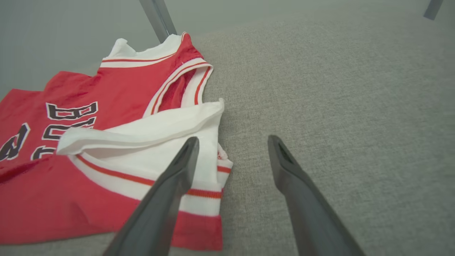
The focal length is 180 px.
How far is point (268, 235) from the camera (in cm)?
10.1
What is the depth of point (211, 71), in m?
0.21
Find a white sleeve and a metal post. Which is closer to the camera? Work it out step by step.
White sleeve: at (149, 124), depth ≈ 14.9 cm
Metal post: at (156, 18), depth ≈ 59.4 cm
Compare the depths: 14.9 < 59.4
Closer to the camera: white sleeve
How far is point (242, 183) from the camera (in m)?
0.12
